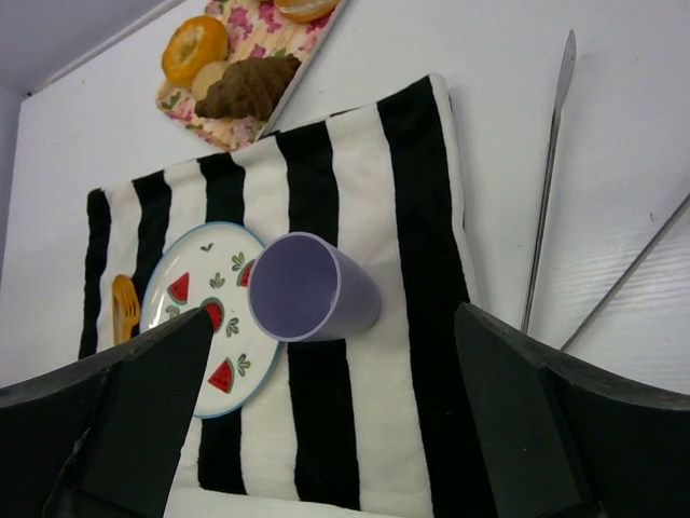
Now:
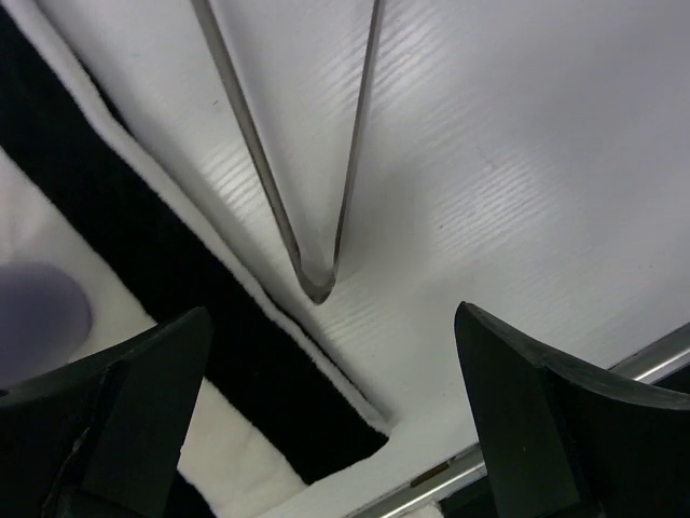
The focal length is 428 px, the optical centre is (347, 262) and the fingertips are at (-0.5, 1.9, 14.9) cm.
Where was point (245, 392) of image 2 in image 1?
[431, 422]
